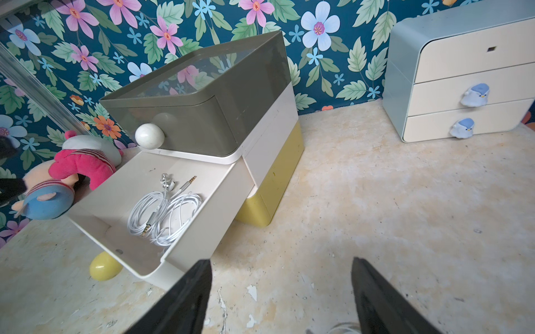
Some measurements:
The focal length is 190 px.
Query: To grab the three-tier drawer box seen at (454, 49), should the gripper move toward the right or left side of the image?
Result: right
Query: Nudging the grey top tier seen at (207, 98) sideways with fingers on its right side in the camera's view: away from the gripper or toward the gripper?
Result: away from the gripper
Query: If you read the photo like a line of Hebrew text, does the three-tier drawer box seen at (454, 49) come before or after the middle?
Result: before
